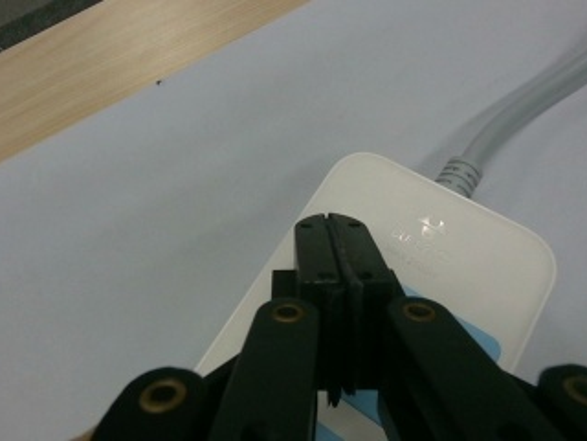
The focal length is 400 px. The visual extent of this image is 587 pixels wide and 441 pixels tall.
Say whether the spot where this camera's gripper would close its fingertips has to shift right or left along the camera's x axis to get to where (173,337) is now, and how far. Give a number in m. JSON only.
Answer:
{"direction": "left", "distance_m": 0.054}

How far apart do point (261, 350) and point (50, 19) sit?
1617 millimetres

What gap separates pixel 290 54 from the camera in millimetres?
183

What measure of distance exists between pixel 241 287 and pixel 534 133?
0.421 ft

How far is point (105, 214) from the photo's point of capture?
6.45 inches

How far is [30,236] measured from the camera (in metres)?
0.164

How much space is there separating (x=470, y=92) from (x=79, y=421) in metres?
0.194

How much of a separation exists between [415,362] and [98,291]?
13.1cm

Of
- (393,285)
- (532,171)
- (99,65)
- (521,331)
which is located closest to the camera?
(393,285)

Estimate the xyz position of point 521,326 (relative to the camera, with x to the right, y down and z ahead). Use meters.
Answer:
(0.060, 0.028, 0.103)

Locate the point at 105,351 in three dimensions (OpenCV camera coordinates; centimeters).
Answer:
(-6.8, 4.8, 14.3)

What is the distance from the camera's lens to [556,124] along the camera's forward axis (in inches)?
6.09

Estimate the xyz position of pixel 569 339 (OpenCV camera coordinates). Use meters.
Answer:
(0.089, 0.038, 0.128)

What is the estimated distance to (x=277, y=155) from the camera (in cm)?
16.4

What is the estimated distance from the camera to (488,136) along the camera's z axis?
153 millimetres

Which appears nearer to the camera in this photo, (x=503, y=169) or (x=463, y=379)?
(x=463, y=379)

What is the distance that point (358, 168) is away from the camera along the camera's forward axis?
0.410 ft

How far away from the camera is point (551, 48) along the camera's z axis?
0.553 feet

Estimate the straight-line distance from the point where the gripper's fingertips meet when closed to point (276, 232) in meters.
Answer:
0.044

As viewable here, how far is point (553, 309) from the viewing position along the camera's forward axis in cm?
13.1

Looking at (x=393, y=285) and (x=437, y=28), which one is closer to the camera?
(x=393, y=285)

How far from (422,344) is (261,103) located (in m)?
0.136

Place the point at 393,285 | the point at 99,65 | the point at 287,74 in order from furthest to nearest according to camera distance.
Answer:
the point at 99,65 → the point at 287,74 → the point at 393,285

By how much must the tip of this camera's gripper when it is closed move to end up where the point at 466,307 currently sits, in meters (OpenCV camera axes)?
(0.036, 0.017, -0.006)

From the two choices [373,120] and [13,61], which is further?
[13,61]

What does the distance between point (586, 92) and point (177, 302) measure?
18.1 cm

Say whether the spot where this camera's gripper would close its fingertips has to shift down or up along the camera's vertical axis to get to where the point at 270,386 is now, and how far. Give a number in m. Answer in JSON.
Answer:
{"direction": "down", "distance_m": 0.016}
